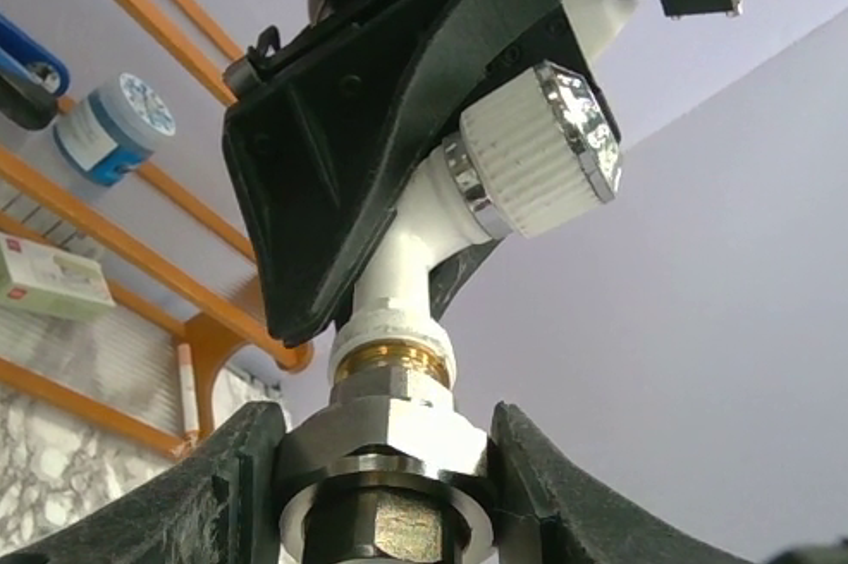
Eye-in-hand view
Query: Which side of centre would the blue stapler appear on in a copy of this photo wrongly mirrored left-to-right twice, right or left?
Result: left
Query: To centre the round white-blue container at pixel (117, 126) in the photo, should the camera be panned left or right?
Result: left
